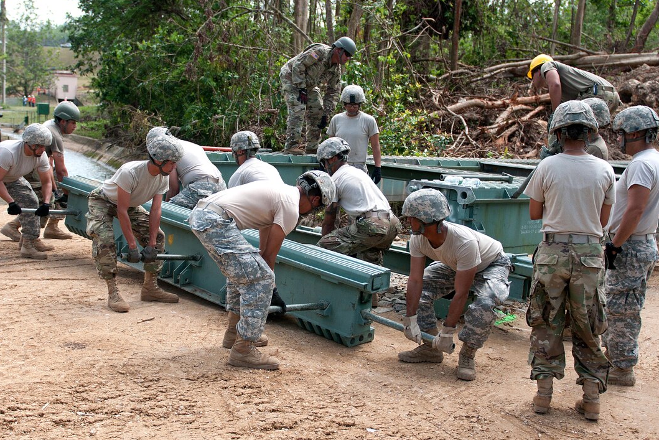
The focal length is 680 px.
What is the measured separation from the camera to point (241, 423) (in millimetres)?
3964

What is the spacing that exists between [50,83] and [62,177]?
173ft

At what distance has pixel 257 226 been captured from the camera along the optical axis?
474 cm

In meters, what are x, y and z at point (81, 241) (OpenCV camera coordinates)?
(-3.43, 0.29, 9.35)

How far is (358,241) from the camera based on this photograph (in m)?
6.14

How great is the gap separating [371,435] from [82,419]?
1671 millimetres

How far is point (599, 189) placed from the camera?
4.07 m

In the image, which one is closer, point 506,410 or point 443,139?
point 506,410

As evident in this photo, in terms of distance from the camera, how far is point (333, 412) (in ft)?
13.8

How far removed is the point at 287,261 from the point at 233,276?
122 centimetres

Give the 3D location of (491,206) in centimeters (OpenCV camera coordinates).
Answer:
(152, -13, 632)

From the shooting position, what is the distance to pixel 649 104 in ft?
47.0

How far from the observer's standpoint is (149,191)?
20.1 ft

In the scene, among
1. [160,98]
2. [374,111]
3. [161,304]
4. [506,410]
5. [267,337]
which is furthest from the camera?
[160,98]

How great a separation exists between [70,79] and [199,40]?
35.5m

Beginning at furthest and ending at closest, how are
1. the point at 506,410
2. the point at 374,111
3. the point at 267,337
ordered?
1. the point at 374,111
2. the point at 267,337
3. the point at 506,410

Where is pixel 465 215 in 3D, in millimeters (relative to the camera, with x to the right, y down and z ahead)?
(1229, -45, 6099)

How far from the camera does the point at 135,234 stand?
21.7ft

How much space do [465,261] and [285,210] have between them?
133 cm

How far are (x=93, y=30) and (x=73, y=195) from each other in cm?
1680

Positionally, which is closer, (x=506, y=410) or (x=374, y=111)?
(x=506, y=410)

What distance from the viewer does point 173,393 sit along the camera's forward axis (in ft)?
14.2

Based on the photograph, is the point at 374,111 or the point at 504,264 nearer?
the point at 504,264
